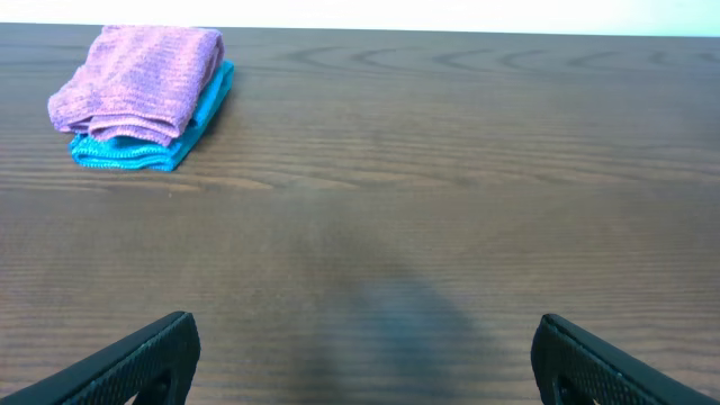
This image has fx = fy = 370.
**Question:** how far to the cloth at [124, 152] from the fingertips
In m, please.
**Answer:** 0.306 m

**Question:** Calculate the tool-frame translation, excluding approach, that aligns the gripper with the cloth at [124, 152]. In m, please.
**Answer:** left: 0.204 m; down: 0.025 m

